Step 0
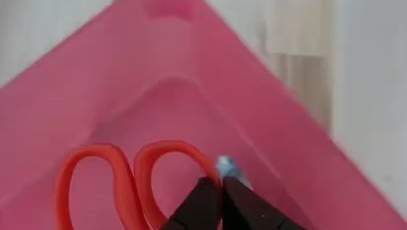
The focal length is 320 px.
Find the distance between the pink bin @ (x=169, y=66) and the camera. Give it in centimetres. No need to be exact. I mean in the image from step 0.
Approximately 18 cm.

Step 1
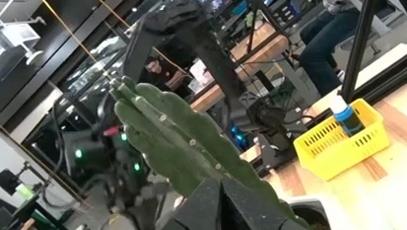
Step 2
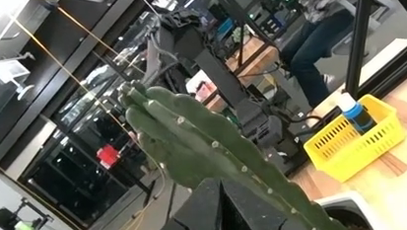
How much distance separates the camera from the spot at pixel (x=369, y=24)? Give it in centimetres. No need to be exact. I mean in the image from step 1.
Approximately 63 cm.

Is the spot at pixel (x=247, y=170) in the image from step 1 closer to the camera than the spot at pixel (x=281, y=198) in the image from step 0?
Nope.

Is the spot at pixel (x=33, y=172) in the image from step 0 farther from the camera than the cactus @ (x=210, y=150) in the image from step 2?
Nope.

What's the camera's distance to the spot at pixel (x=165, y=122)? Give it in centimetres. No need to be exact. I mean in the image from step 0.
Approximately 17 cm.

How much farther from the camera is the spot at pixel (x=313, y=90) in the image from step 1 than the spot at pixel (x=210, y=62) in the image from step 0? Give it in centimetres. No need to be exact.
193 cm.

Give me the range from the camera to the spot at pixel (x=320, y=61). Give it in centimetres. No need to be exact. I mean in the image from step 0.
Approximately 18 cm.

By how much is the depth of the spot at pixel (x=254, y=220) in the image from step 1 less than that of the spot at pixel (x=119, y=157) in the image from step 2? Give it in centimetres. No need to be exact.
452 cm.

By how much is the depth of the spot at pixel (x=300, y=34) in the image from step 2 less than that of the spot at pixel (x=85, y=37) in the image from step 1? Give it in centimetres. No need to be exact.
209 cm.

